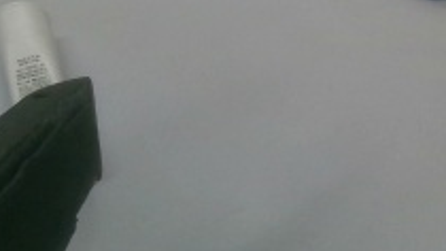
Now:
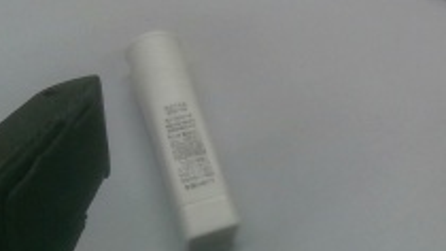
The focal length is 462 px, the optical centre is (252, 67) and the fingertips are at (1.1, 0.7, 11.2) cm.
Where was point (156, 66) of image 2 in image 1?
[15, 28]
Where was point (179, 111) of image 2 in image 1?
[31, 62]
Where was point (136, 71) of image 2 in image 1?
out of view
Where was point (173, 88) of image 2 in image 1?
[29, 44]
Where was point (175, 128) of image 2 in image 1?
[25, 76]
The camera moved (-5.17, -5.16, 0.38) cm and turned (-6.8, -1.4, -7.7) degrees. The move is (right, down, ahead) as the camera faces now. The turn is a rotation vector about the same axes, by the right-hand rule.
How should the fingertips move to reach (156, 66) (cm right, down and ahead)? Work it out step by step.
Match in image 1: (15, 28)
Lens distortion: small
With the camera's turn undone = (15, 28) rotated by (6.8, 1.4, 7.7) degrees = (35, -58)
Disparity in y = -58 - 66 = -124 px
Pixels from centre = -58 - 67 = -125 px
Depth = (focal length · move down - pixels from centre · move ahead) / disparity = (462 · (-5.16) - (-125) · 0.38) / (-124) = (-2383.92 - (-47.5)) / (-124) = -2336.42 / (-124) = 18.8 cm
Right of the camera = (x - centre x) · depth / focal length = (156 - 252) · 18.8 / 462 = -3.9 cm
Down from the camera = (y - centre y) · depth / focal length = (66 - 67) · 18.8 / 462 = 0.0 cm
From the fingertips = (right, down, depth) - fingertips = (-3.9, 0.0, 18.8) - (1.1, 0.7, 11.2) = (-5.0, -0.7, 7.6) cm
Between the fingers? no
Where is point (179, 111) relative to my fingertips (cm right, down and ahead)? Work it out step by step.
Match in image 1: (31, 62)
Lens distortion: small
With the camera's turn undone = (31, 62) rotated by (6.8, 1.4, 7.7) degrees = (48, -22)
Disparity in y = -22 - 111 = -133 px
Pixels from centre = -22 - 67 = -89 px
Depth = (focal length · move down - pixels from centre · move ahead) / disparity = (462 · (-5.16) - (-89) · 0.38) / (-133) = (-2383.92 - (-33.82)) / (-133) = -2350.1 / (-133) = 17.7 cm
Right of the camera = (x - centre x) · depth / focal length = (179 - 252) · 17.7 / 462 = -2.8 cm
Down from the camera = (y - centre y) · depth / focal length = (111 - 67) · 17.7 / 462 = 1.7 cm
From the fingertips = (right, down, depth) - fingertips = (-2.8, 1.7, 17.7) - (1.1, 0.7, 11.2) = (-3.9, 1.0, 6.5) cm
Between the fingers? no
